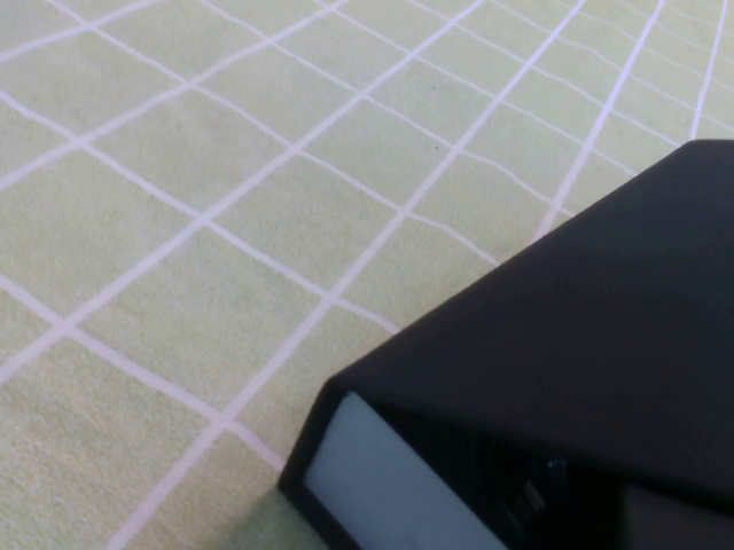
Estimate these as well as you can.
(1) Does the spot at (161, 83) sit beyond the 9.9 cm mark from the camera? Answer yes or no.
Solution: Yes
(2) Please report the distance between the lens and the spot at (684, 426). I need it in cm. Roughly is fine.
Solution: 9 cm
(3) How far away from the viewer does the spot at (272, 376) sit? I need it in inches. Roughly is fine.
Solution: 6 in
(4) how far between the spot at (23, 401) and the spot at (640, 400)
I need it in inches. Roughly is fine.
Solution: 4 in
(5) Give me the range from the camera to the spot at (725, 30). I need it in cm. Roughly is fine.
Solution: 44 cm
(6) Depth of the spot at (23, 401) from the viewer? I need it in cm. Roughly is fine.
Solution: 13 cm
